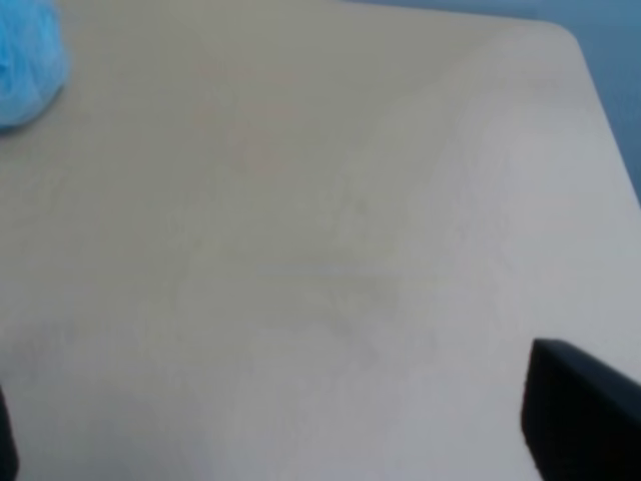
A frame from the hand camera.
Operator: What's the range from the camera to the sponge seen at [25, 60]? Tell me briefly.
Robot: From the lens, the sponge seen at [25, 60] is about 431 millimetres away.
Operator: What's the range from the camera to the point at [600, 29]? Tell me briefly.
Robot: From the lens, the point at [600, 29] is about 635 millimetres away.
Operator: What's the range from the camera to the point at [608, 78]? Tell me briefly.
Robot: From the lens, the point at [608, 78] is about 680 millimetres away.
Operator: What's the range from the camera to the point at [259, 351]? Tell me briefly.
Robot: From the lens, the point at [259, 351] is about 393 millimetres away.
